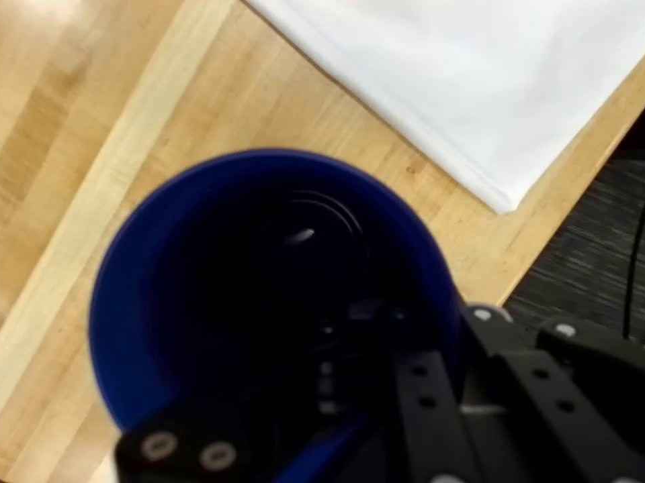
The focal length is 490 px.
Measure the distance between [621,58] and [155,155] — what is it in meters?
0.304

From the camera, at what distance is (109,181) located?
32.4 cm

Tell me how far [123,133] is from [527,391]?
0.299m

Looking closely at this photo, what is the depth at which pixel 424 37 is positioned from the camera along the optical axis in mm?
308

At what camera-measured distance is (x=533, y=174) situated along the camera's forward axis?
320mm

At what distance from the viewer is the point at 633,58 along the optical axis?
0.311 metres

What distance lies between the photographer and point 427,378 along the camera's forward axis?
94 millimetres

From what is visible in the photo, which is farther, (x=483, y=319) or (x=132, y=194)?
(x=132, y=194)

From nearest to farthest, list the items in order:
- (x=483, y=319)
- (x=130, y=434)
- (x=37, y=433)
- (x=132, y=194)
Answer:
(x=130, y=434) < (x=483, y=319) < (x=132, y=194) < (x=37, y=433)

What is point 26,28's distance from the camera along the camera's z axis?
306mm

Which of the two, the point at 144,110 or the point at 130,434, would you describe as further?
the point at 144,110

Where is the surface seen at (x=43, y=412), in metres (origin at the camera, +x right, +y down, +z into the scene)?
(-0.199, 0.123, 0.353)

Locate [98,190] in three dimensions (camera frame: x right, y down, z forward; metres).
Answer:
(-0.147, -0.033, 0.325)

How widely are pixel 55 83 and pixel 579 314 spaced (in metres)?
1.512

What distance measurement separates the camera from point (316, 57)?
12.05 inches

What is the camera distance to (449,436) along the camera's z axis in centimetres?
7.6

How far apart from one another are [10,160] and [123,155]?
2.85 inches
